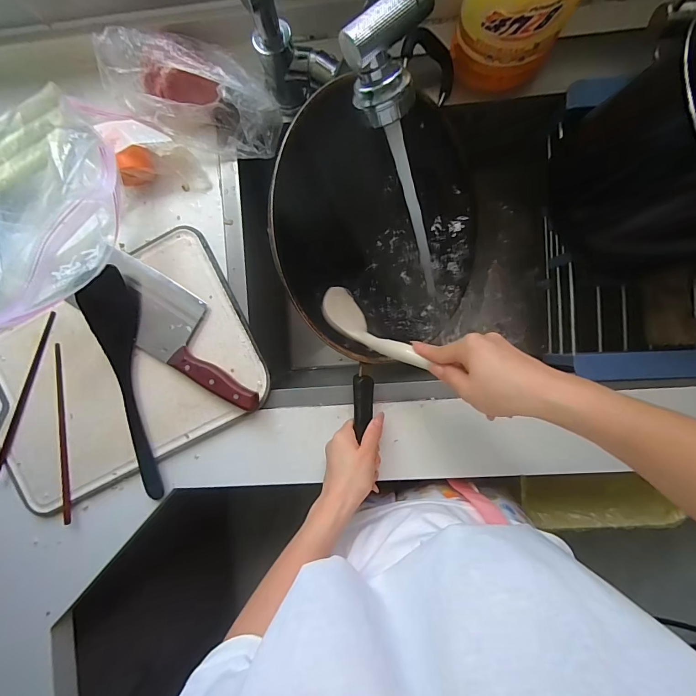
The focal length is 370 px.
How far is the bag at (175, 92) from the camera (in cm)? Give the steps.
Edge pixels: (94, 53), (282, 124)
Actual span ≈ 24.4 cm
Span in pixels = √((282 − 94)² + (124 − 53)²) = 201 px
Distance = focal length × actual span / span in pixels = 370 × 24.4 / 201 = 44.9 cm
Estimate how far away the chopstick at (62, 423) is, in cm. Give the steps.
Edge pixels: (58, 343), (67, 525)
Actual span ≈ 24.9 cm
Span in pixels = √((67 − 58)² + (525 − 343)²) = 182 px
Distance = focal length × actual span / span in pixels = 370 × 24.9 / 182 = 50.6 cm
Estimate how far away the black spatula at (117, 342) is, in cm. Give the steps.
Edge pixels: (81, 287), (162, 498)
Actual span ≈ 29.3 cm
Span in pixels = √((162 − 81)² + (498 − 287)²) = 226 px
Distance = focal length × actual span / span in pixels = 370 × 29.3 / 226 = 48.0 cm
